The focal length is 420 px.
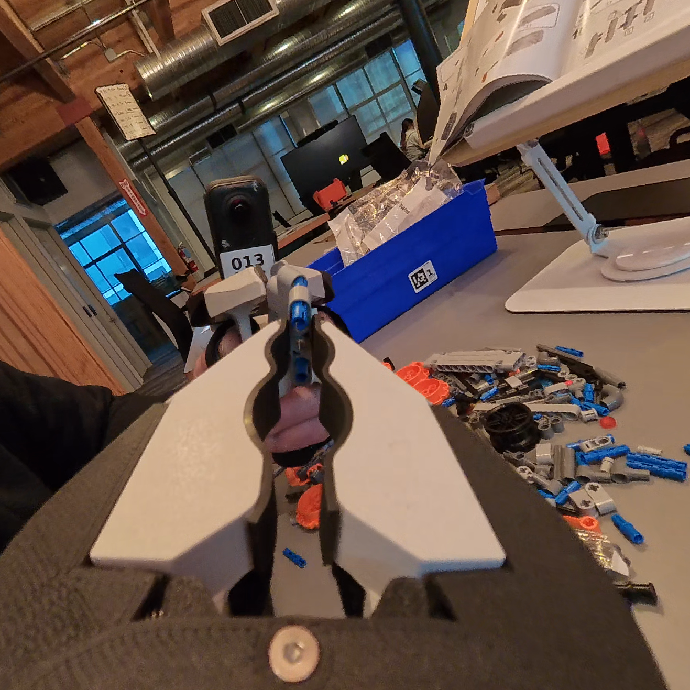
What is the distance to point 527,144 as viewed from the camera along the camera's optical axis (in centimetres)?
41.1

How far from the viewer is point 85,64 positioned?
437.1 centimetres

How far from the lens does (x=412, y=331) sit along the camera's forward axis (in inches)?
21.42

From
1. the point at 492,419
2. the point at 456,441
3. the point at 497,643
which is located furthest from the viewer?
the point at 492,419

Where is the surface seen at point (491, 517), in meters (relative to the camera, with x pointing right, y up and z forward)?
(0.024, -0.029, 0.072)

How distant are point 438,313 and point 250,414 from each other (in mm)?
487

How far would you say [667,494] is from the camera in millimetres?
218

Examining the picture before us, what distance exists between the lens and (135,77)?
461.0 centimetres

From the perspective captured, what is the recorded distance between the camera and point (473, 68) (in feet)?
1.367

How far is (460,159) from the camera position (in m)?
0.455

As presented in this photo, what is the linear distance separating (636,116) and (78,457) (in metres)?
2.478

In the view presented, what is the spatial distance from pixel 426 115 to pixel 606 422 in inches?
132.36

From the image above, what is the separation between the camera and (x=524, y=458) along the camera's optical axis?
26.7 centimetres

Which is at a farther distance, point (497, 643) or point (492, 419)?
point (492, 419)

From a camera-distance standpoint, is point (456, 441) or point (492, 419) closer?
point (456, 441)

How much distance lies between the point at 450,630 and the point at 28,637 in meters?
0.053

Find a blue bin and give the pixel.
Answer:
(406, 262)

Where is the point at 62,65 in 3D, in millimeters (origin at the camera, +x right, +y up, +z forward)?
(-2991, 2920, 4264)
